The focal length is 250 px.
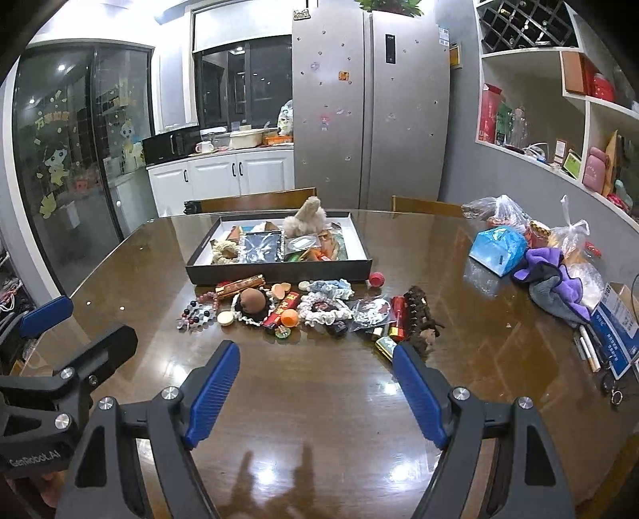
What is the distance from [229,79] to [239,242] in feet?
7.153

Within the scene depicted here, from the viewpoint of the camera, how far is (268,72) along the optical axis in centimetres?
156.7

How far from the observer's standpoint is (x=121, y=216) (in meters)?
1.560

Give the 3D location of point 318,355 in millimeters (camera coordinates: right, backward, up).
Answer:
(5, -295, -100)

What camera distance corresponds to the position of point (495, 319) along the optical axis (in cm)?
32.7

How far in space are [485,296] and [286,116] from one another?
182.9 cm

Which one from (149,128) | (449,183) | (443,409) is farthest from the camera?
(149,128)

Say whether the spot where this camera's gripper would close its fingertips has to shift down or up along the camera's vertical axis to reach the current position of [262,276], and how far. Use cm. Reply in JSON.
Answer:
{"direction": "up", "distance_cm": 3.5}

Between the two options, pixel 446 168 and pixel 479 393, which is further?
pixel 446 168

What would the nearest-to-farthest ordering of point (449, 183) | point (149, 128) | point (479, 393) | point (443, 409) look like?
point (443, 409) → point (479, 393) → point (449, 183) → point (149, 128)

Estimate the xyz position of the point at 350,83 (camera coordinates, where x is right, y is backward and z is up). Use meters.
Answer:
(0.192, -1.009, 1.034)

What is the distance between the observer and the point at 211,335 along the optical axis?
31.8cm

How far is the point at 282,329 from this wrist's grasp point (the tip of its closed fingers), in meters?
0.198

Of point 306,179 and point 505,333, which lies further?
point 306,179

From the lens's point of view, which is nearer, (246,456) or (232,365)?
(232,365)

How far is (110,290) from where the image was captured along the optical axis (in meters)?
0.396

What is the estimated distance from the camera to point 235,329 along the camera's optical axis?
328 millimetres

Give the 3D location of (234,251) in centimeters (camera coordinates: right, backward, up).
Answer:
(-14.2, -41.7, 4.3)

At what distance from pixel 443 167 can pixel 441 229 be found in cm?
103.7

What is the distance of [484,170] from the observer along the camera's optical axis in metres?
0.925

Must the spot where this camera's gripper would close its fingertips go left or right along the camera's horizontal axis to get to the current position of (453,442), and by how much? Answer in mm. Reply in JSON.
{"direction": "right", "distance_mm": 40}

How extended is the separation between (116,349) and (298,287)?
0.322 metres

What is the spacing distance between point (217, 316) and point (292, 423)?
0.622 feet

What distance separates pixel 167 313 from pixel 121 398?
166 mm

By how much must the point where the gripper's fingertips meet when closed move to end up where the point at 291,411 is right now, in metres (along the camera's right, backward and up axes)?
(-0.026, -0.105, -0.110)

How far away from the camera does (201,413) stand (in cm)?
7.0

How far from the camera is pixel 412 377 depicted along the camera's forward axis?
9.0 centimetres
